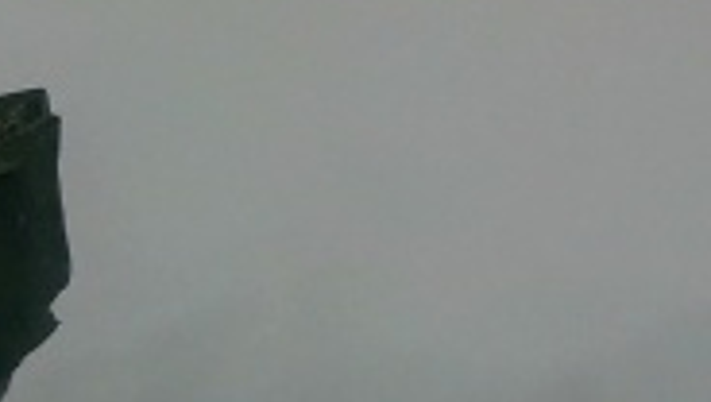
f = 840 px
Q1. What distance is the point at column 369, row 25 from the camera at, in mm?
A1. approx. 254mm

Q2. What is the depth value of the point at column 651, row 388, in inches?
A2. approx. 6.8in

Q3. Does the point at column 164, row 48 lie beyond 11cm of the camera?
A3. yes

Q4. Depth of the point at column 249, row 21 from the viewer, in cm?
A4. approx. 25.5cm

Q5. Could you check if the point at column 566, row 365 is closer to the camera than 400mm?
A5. yes

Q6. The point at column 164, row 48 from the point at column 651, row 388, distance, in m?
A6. approx. 0.159m

